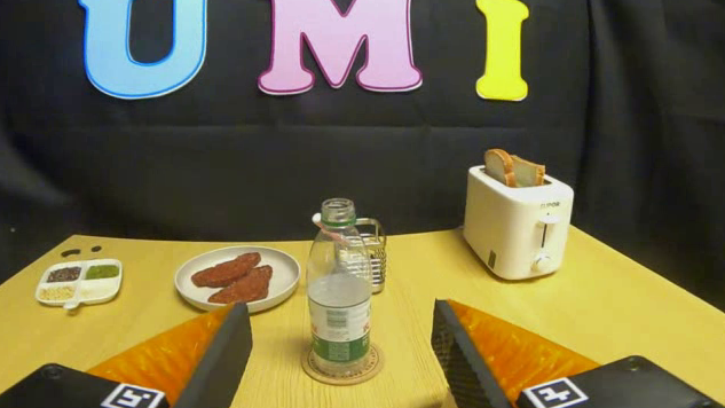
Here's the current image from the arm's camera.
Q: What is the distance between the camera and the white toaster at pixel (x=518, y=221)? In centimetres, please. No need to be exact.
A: Approximately 51 centimetres.
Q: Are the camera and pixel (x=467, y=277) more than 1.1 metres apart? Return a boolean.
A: False
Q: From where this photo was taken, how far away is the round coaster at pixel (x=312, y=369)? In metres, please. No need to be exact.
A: Approximately 0.37 metres.
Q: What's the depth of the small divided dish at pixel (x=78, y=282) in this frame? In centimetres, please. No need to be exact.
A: Approximately 48 centimetres.
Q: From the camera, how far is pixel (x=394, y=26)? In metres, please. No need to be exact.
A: Approximately 0.69 metres.
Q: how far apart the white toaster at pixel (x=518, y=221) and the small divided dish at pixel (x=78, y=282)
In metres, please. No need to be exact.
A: Approximately 0.70 metres.
